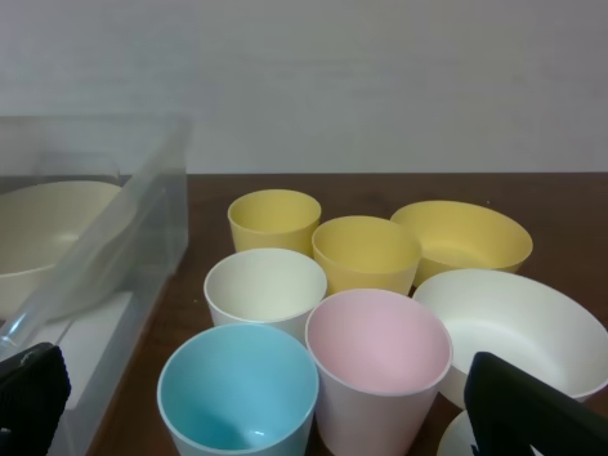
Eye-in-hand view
If this photo were printed on thin paper and viewed through the back against a light, would the pink cup seen at (380, 348) appear to the left or right of the light blue cup seen at (240, 374)?
Answer: left
Turn the picture a quarter turn clockwise: would the pink cup seen at (380, 348) be above or below the light blue cup seen at (240, 374)?
Answer: below
